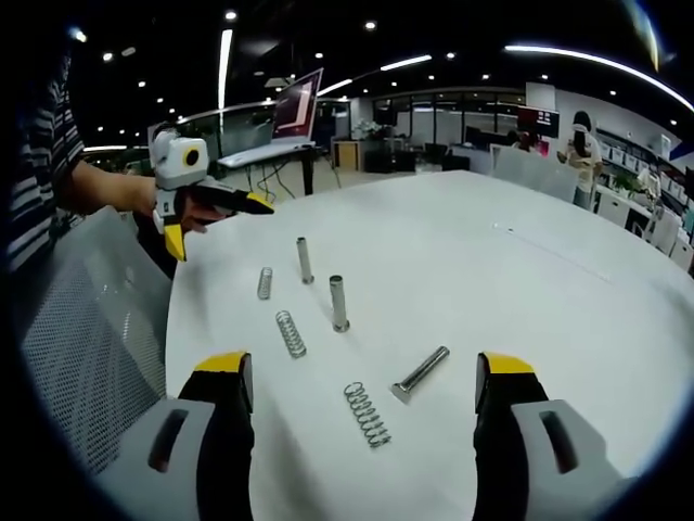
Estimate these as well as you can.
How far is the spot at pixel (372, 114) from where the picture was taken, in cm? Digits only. 502.0
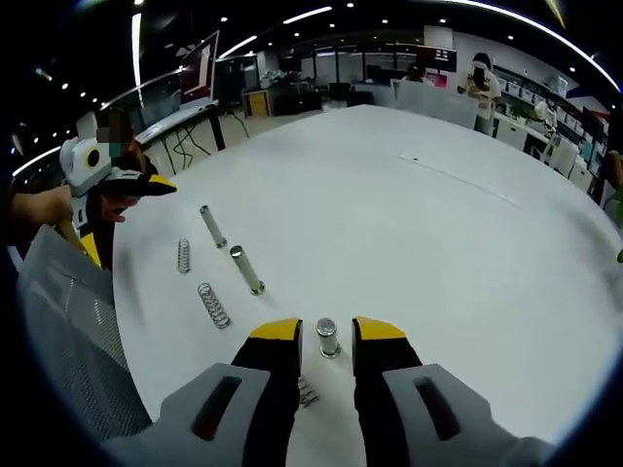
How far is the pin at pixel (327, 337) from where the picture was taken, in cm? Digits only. 10.6
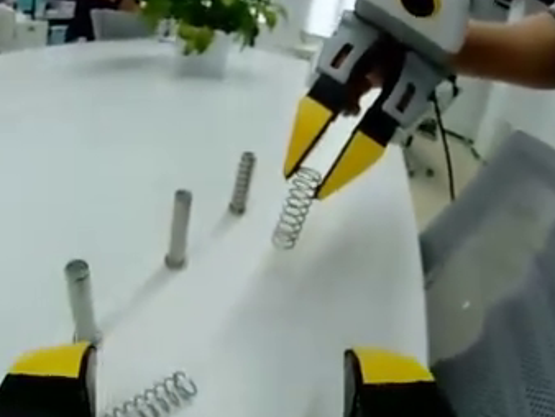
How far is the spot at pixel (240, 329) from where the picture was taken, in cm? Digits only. 20.6
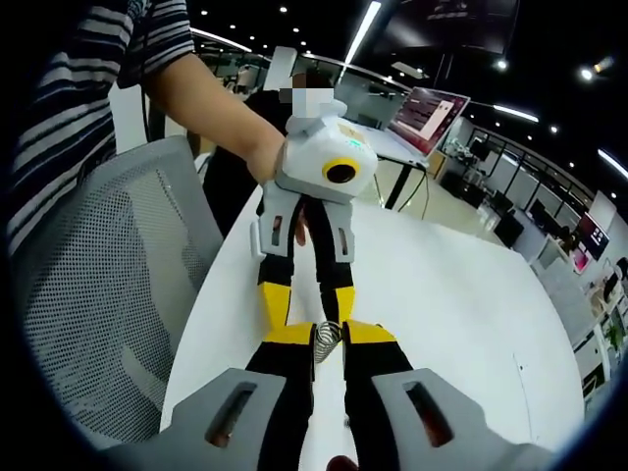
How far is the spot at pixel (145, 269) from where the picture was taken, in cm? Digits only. 16.1
